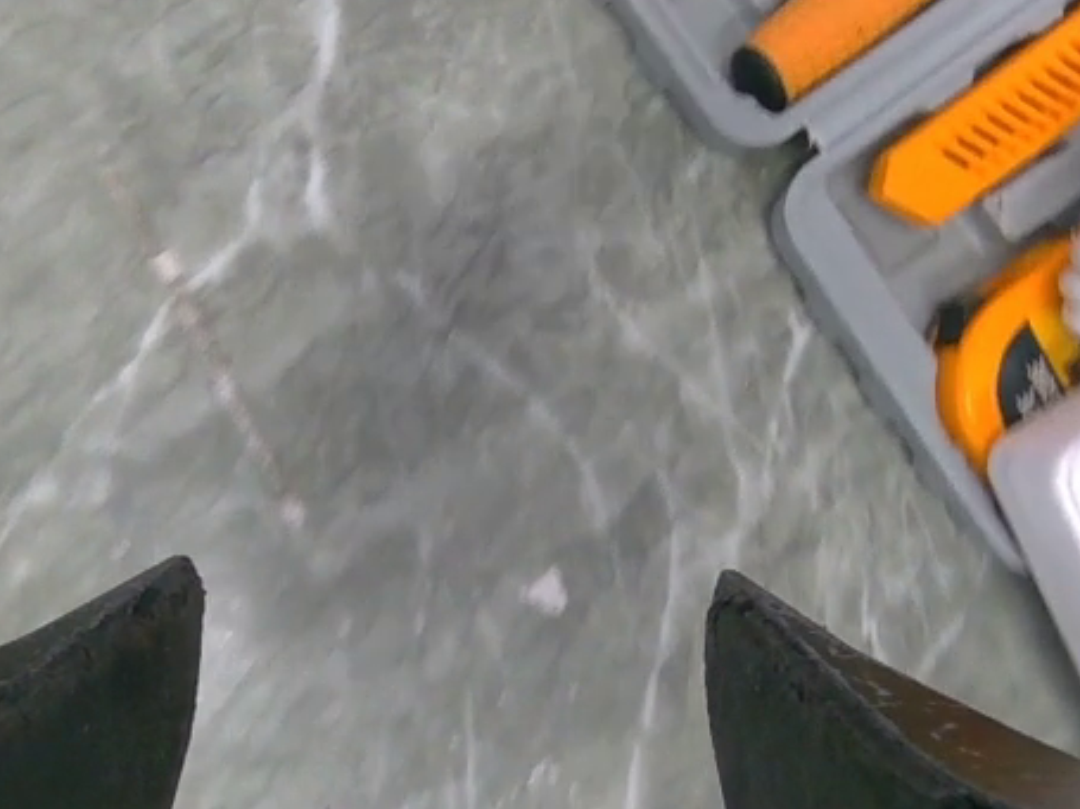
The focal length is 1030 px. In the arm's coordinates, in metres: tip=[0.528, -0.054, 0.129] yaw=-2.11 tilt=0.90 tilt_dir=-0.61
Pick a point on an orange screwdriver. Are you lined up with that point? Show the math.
Orange screwdriver: at (858, 1)
Where the gripper would land if lowered vertically: (433, 535)
Gap right in the picture: about 0.099 m
Gap up in the picture: about 0.130 m
Picture right, in the arm's axes = (cos(yaw), sin(yaw)) = (cos(-2.11), sin(-2.11)) = (-0.513, -0.858)
Picture up, in the arm's axes = (-sin(yaw), cos(yaw)) = (0.858, -0.513)
Move = gap right * picture right + gap up * picture up = 0.099 * (-0.513, -0.858) + 0.130 * (0.858, -0.513) = (0.061, -0.152) m
Goal = tip + move = (0.528, -0.054) + (0.061, -0.152) = (0.589, -0.206) m
Distance to move = sqrt(0.061^2 + (-0.152)^2) = 0.164 m
Lined up (within 0.02 m)? 0.164 >= 0.02, so no
